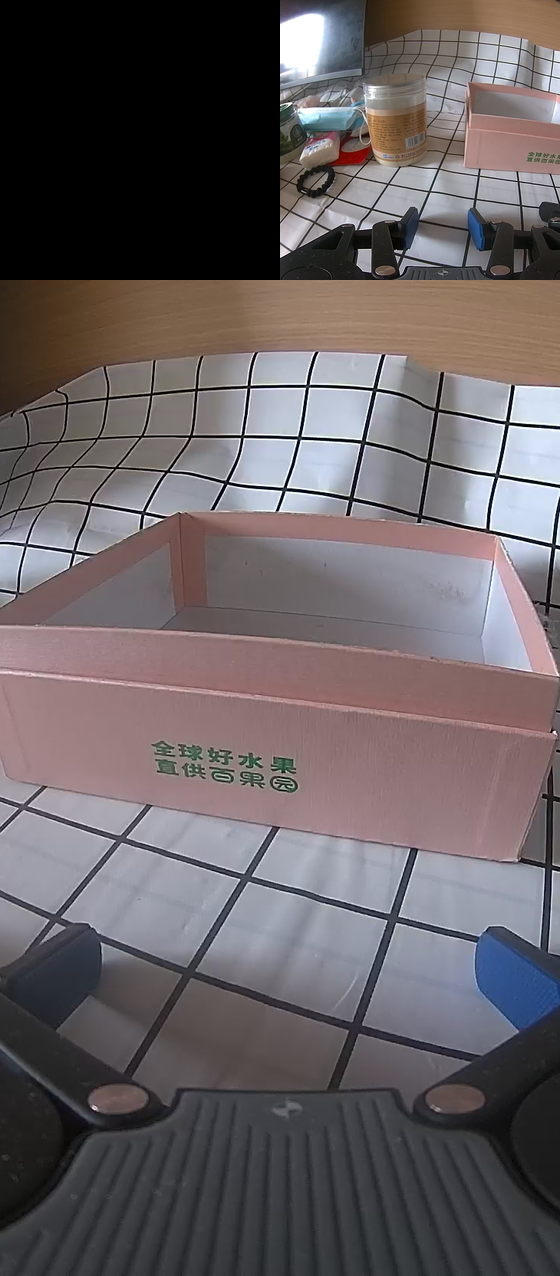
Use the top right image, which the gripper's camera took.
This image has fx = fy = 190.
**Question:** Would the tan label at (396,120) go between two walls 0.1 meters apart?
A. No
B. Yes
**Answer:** B

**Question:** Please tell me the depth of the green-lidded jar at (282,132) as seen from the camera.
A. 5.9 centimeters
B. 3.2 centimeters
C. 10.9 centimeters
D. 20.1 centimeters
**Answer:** D

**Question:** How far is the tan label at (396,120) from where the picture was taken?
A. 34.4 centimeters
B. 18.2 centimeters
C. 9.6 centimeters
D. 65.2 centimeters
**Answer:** B

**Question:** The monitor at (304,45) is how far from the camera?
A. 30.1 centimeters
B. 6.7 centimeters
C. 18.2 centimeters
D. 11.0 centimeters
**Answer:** A

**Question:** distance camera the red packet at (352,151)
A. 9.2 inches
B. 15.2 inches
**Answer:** A

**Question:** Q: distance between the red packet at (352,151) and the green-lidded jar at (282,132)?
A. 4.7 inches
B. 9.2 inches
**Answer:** A

